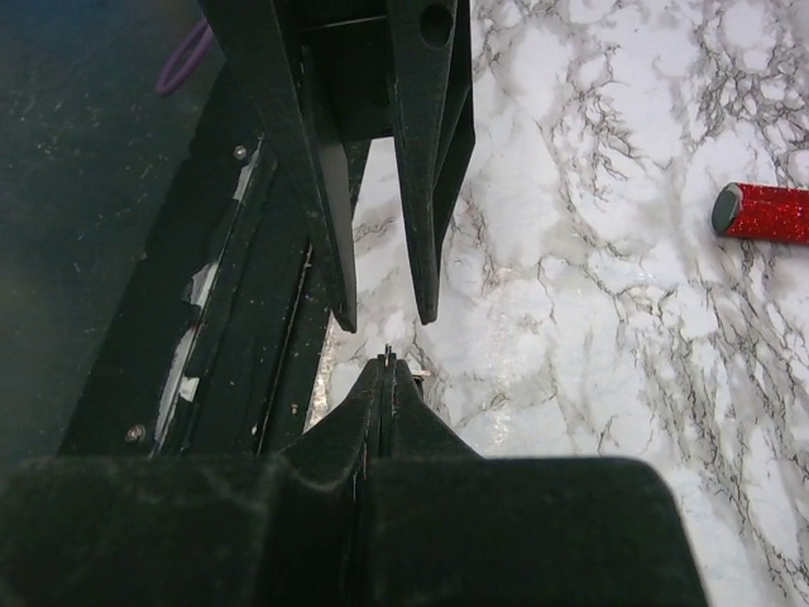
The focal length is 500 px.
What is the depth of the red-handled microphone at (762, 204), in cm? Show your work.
True size: about 3.9 cm
Opposite edges: (759, 239), (764, 185)
Apparent size = sqrt((764 - 759)^2 + (239 - 185)^2) = 54 px
Depth = focal length * true size / apparent size = 500 * 3.9 / 54 = 36.1 cm
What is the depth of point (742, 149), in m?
0.42
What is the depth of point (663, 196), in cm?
40.2
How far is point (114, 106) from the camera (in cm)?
44.9
